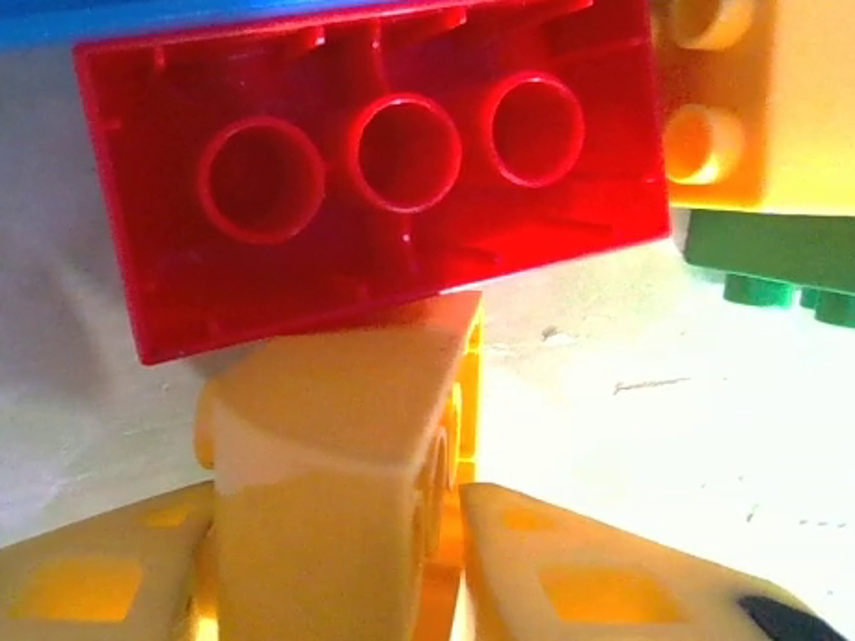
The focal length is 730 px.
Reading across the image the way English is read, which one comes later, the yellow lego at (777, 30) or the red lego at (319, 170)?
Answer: The yellow lego
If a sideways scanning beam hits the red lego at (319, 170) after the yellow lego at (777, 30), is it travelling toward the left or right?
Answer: Left
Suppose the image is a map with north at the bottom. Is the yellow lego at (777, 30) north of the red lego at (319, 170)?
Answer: No
